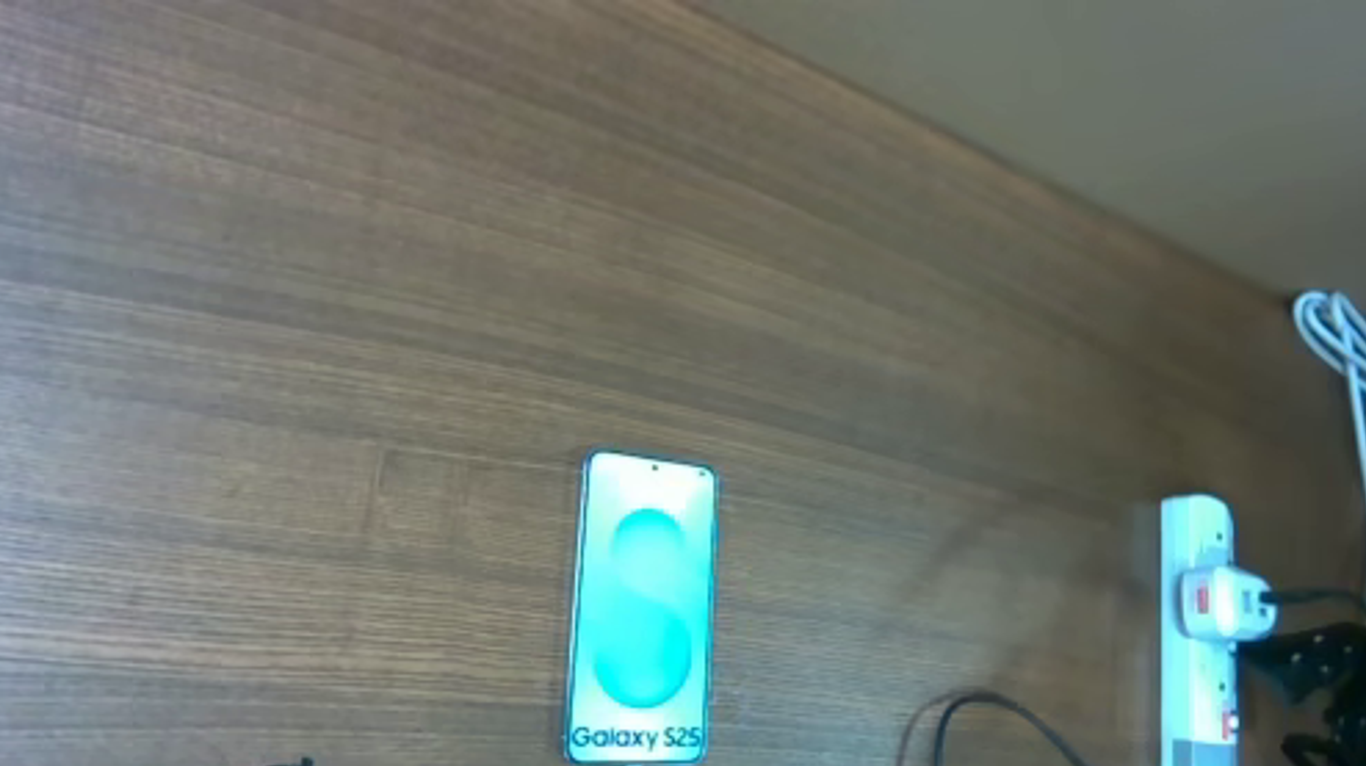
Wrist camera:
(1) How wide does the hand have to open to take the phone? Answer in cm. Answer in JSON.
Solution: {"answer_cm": 6.9}
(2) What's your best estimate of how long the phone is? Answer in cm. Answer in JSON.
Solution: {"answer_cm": 14.4}
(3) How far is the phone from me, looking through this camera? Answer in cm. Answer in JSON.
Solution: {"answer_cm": 43.4}
